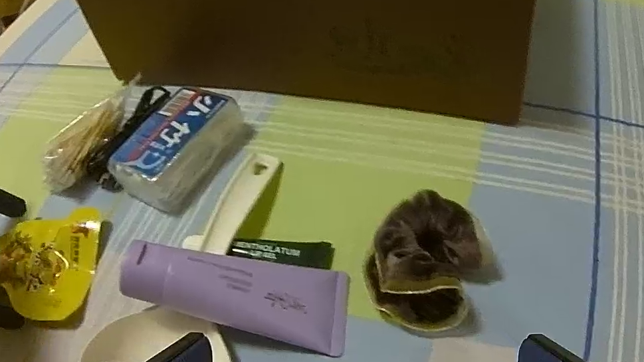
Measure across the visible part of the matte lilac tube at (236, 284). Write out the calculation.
Actual span: about 3.3 cm
Edge pixels: (230, 325), (240, 257)
Span in pixels = sqrt((240 - 230)^2 + (325 - 257)^2) = 69 px
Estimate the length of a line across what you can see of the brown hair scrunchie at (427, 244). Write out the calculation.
Actual span: about 6.3 cm
Edge pixels: (402, 324), (448, 199)
Span in pixels = sqrt((448 - 402)^2 + (324 - 199)^2) = 133 px
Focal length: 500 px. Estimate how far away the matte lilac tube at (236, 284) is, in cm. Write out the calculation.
Distance from the camera = focal length * actual span / span in pixels = 500 * 3.3 / 69 = 23.9 cm
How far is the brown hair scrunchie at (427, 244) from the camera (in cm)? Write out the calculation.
Distance from the camera = focal length * actual span / span in pixels = 500 * 6.3 / 133 = 23.7 cm
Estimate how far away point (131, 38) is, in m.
0.34
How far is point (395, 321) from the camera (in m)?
0.24
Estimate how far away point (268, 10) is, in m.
0.29
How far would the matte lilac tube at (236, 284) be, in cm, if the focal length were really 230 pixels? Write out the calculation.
Distance from the camera = focal length * actual span / span in pixels = 230 * 3.3 / 69 = 11.0 cm
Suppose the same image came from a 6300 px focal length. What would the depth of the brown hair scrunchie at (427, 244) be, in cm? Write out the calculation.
Distance from the camera = focal length * actual span / span in pixels = 6300 * 6.3 / 133 = 298.4 cm
